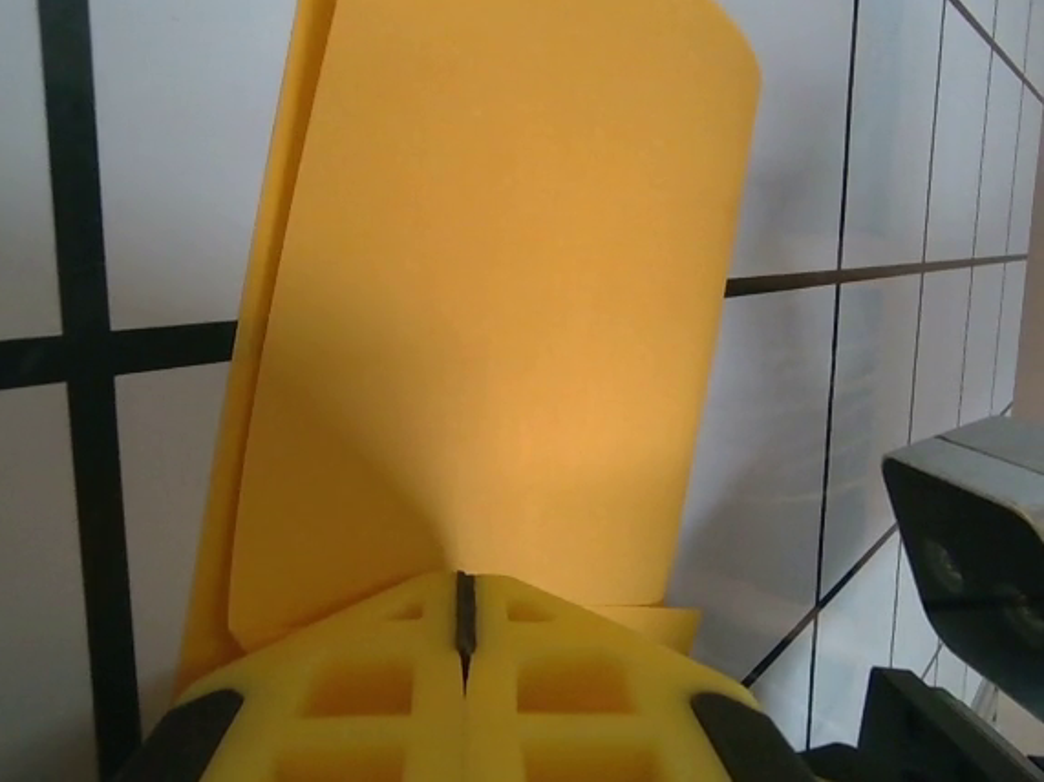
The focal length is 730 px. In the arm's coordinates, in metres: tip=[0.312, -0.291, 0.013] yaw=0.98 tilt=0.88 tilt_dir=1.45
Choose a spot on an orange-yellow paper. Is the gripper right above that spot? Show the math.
Orange-yellow paper: at (468, 390)
Spot straight below the gripper: (439, 599)
Error right in the image ~ 0.005 m
Error up in the image ~ 0.029 m
Image right, in the arm's axes = (cos(yaw), sin(yaw)) = (cos(0.98), sin(0.98)) = (0.557, 0.830)
Image up, in the arm's axes = (-sin(yaw), cos(yaw)) = (-0.830, 0.557)
Move = error right * image right + error up * image up = 0.005 * (0.557, 0.830) + 0.029 * (-0.830, 0.557) = (-0.021, 0.020) m
Goal = tip + move = (0.312, -0.291) + (-0.021, 0.020) = (0.291, -0.271) m
Distance to move = sqrt((-0.021)**2 + 0.020**2) = 0.029 m
Lined up (within 0.02 m)? 0.029 >= 0.02, so no
